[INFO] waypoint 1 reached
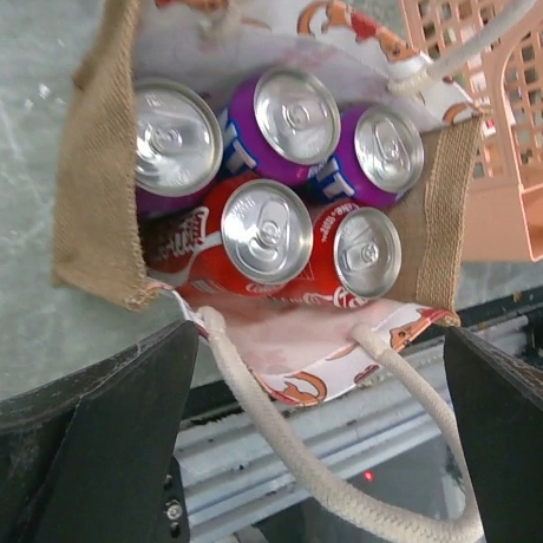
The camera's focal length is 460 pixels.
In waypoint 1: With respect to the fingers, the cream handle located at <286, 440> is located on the left.
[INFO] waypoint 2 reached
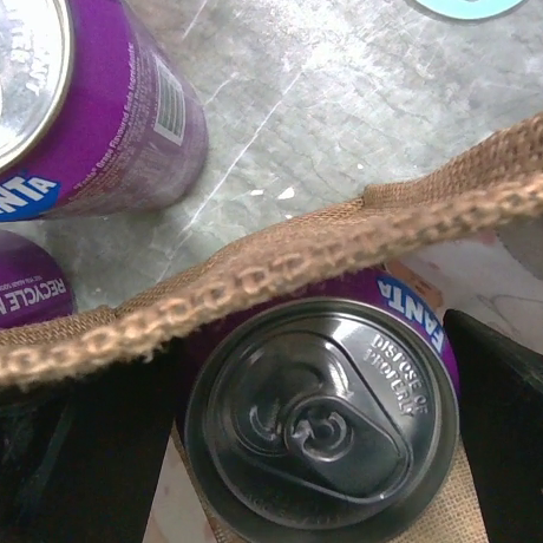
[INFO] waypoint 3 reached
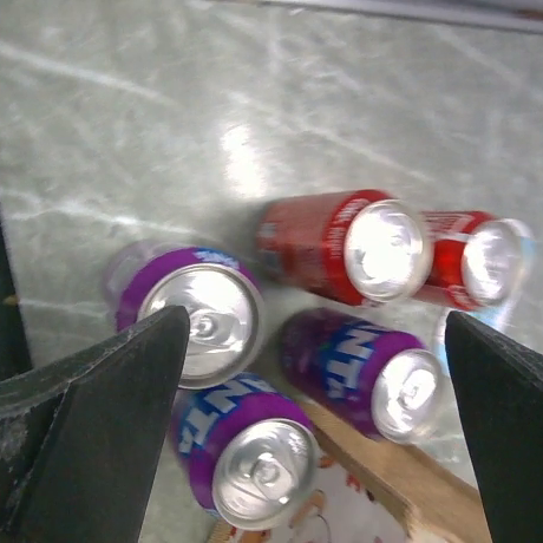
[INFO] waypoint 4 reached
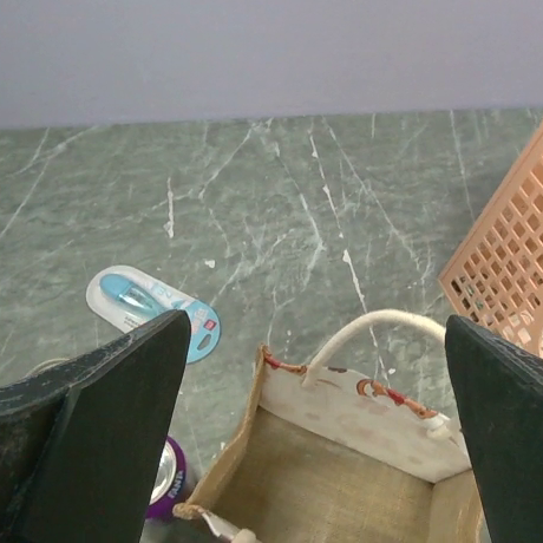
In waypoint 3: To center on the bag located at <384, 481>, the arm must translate right.
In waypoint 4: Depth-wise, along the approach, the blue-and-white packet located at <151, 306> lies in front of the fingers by 22.3 centimeters.
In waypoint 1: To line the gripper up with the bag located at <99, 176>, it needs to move 9.6 centimeters to the left.
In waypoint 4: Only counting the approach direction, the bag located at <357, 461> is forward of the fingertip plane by 6.8 centimeters.
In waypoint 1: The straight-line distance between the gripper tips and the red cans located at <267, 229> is 9.6 centimeters.
